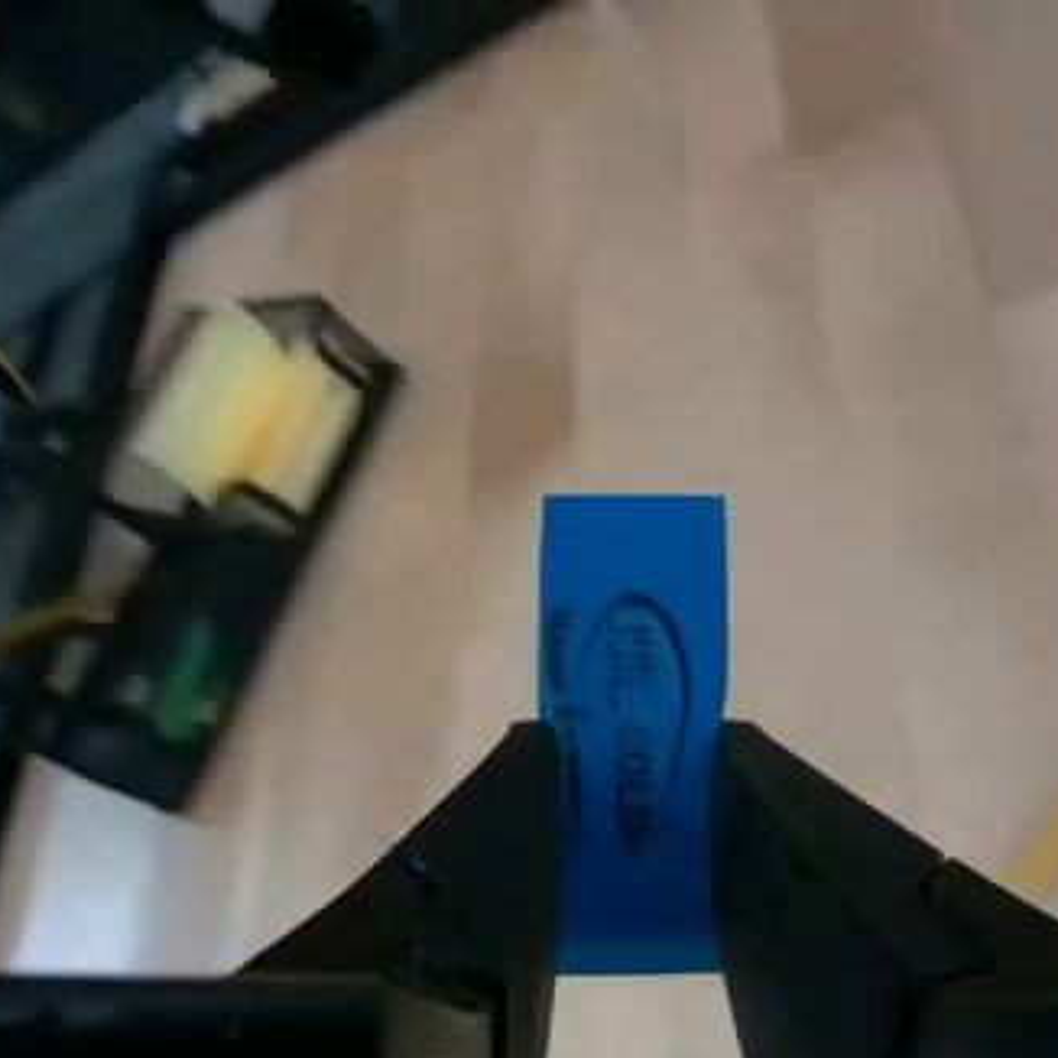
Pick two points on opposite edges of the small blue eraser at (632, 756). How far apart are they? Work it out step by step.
Real size ≈ 5.1 cm
Edge pixels: (632, 498), (632, 971)
Apparent size = 971 - 498 = 473 px
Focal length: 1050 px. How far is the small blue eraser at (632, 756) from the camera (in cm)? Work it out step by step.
Distance from the camera = focal length * real size / apparent size = 1050 * 5.1 / 473 = 11.3 cm
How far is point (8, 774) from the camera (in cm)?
46.6
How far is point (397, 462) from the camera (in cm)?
42.8
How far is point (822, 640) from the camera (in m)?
0.286
